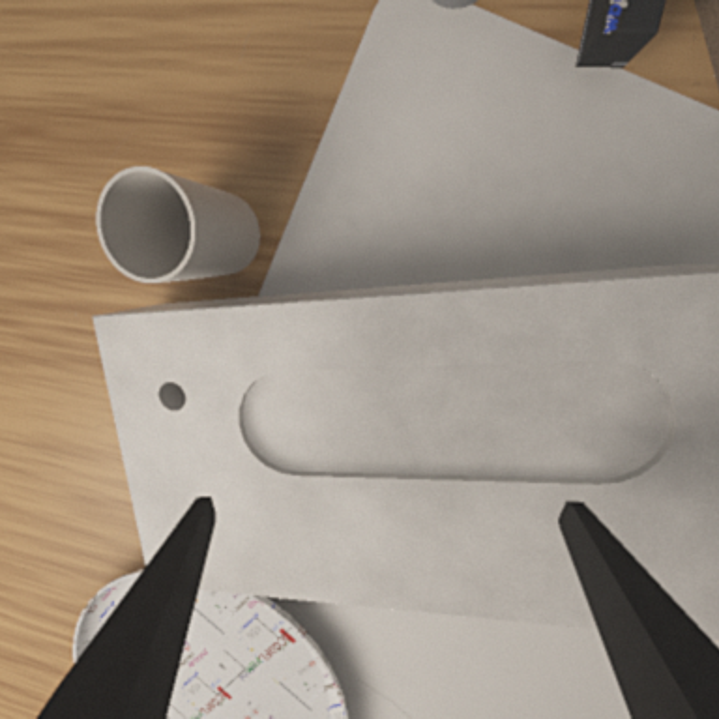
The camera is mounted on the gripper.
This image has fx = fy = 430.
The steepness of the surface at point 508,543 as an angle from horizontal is 0 deg.
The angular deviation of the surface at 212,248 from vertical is 1 deg.
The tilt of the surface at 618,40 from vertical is 1 deg.
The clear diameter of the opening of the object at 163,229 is 1.3 inches.
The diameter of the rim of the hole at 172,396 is 0.5 inches.
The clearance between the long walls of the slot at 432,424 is 1.6 inches.
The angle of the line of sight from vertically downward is 17 deg.
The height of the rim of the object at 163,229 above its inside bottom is 1.9 inches.
